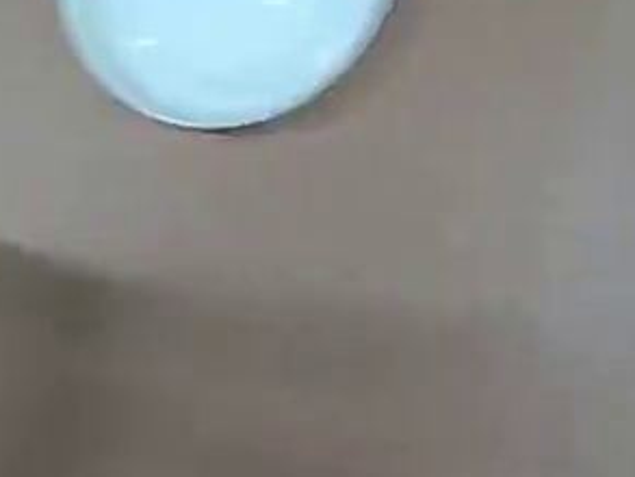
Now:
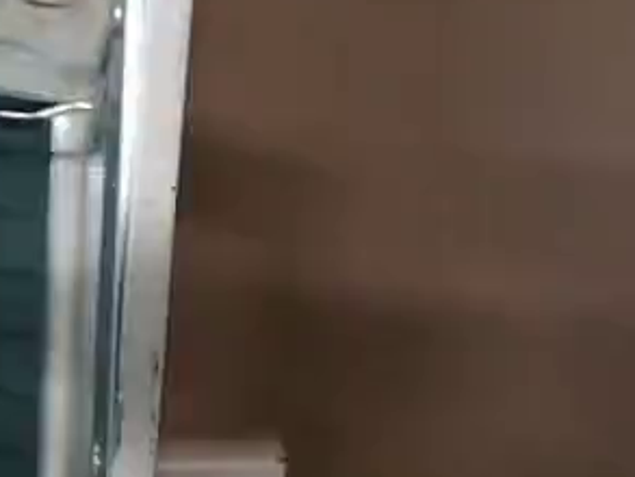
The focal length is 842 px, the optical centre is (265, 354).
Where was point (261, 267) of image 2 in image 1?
[13, 441]
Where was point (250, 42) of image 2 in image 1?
[13, 315]
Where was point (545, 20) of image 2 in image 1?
[161, 334]
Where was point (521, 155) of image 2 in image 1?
[148, 400]
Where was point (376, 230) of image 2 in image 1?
[75, 429]
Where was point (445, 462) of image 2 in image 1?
out of view
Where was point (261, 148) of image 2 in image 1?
[16, 374]
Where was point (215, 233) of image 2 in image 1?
out of view
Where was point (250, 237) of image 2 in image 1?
[8, 423]
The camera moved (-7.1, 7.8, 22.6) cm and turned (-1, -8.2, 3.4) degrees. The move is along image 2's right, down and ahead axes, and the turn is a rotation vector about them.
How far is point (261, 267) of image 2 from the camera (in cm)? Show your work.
Match in image 1: (13, 441)
Lens distortion: small
With the camera's turn undone = (13, 441) rotated by (1, 8.2, -3.4) degrees = (145, 434)
Parallax in y = 434 - 267 = 167 px
Pixels from centre = 434 - 354 = 80 px
Depth = (focal length × move down - pixels from centre × move ahead) / parallax = (842 × 7.8 - 80 × 22.6) / 167 = (6567.6 - 1808) / 167 = 4759.6 / 167 = 28.5 cm
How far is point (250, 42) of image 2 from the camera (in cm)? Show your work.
Match in image 1: (13, 315)
Lens distortion: small
With the camera's turn undone = (13, 315) rotated by (1, 8.2, -3.4) degrees = (137, 313)
Parallax in y = 313 - 42 = 271 px
Pixels from centre = 313 - 354 = -41 px
Depth = (focal length × move down - pixels from centre × move ahead) / parallax = (842 × 7.8 - (-41) × 22.6) / 271 = (6567.6 - (-926.6)) / 271 = 7494.2 / 271 = 27.7 cm
